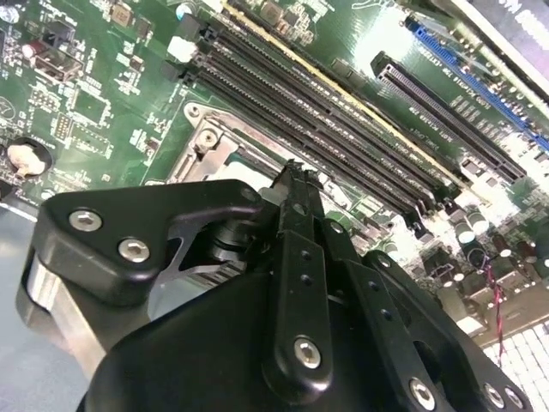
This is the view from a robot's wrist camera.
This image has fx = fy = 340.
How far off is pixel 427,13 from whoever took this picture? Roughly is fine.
9 centimeters
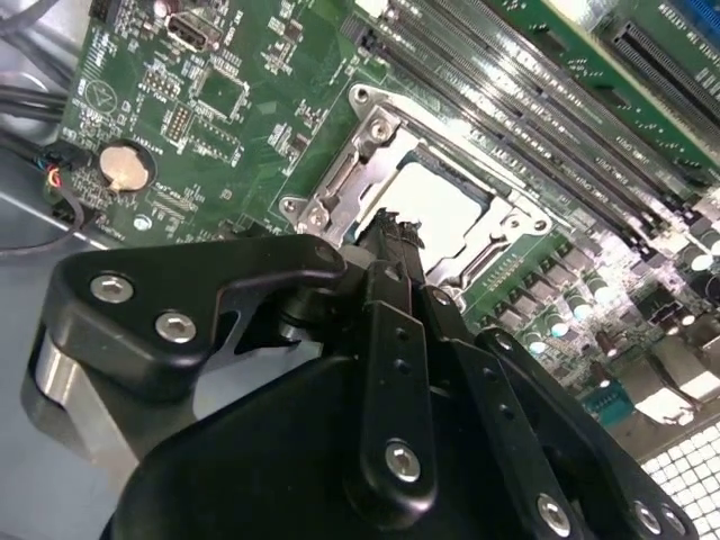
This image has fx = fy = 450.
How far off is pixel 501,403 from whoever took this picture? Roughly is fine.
9 centimeters
